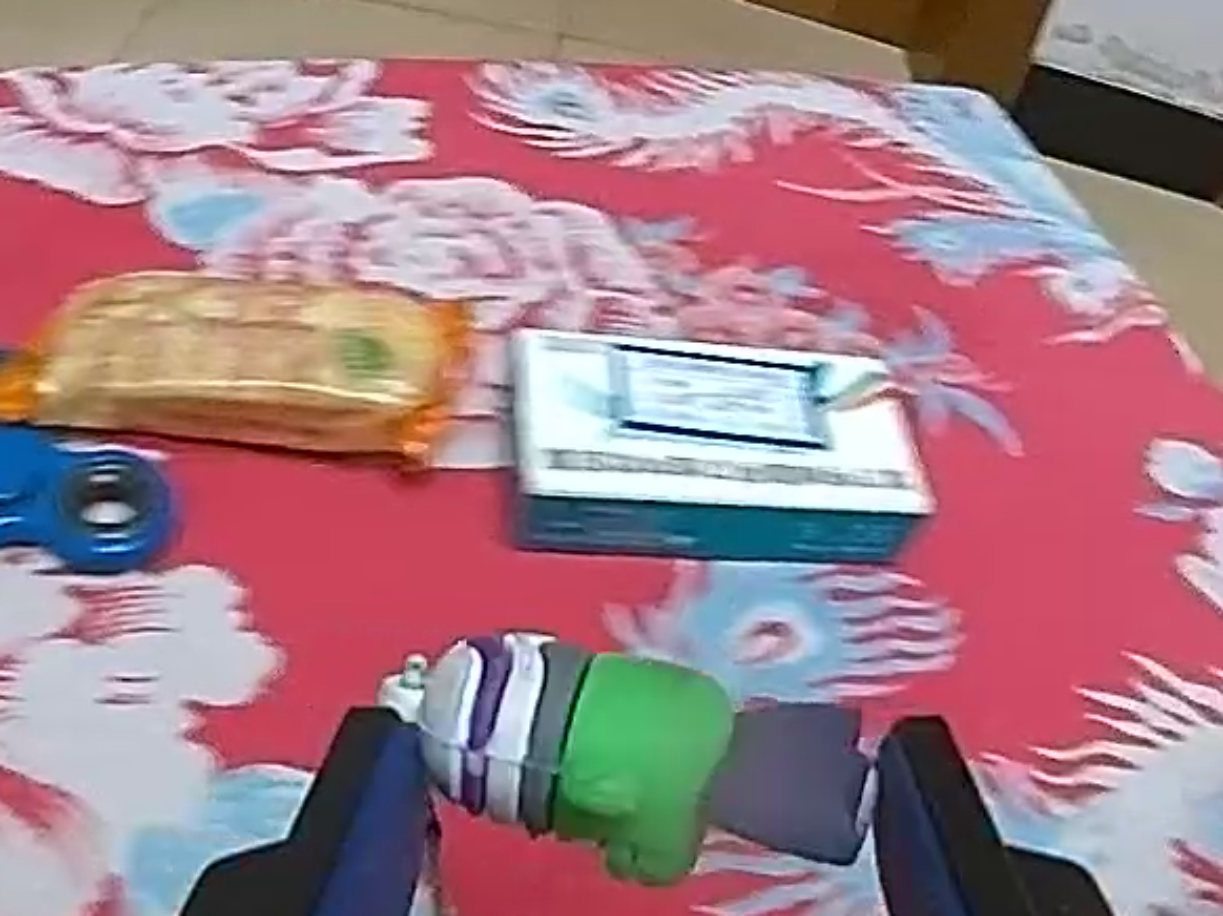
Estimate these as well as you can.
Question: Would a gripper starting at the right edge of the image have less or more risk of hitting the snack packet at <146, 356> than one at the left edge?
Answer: Less.

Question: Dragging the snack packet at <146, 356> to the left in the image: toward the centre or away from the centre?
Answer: Away from the centre.

